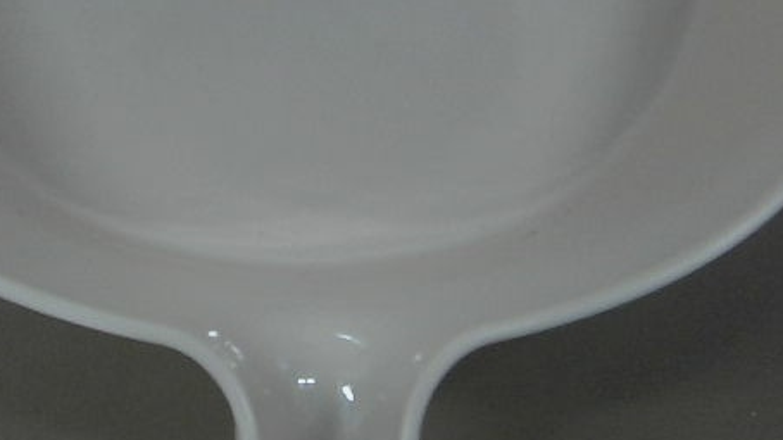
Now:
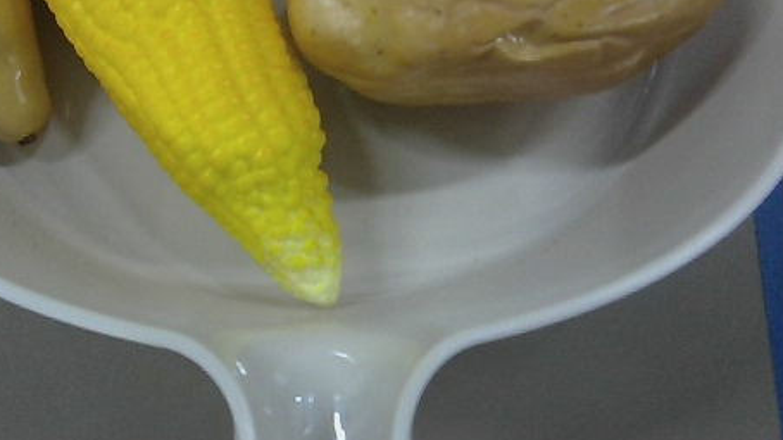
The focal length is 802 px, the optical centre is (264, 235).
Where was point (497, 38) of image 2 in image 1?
moved
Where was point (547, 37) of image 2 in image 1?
moved
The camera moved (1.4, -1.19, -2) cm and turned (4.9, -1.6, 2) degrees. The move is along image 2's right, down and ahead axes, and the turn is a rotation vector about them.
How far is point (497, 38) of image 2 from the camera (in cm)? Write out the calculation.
Match in image 1: it moved, so can't triangulate
Depth by eye ~ 15.6 cm
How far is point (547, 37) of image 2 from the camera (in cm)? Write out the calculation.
Match in image 1: it moved, so can't triangulate
Depth by eye ~ 15.6 cm
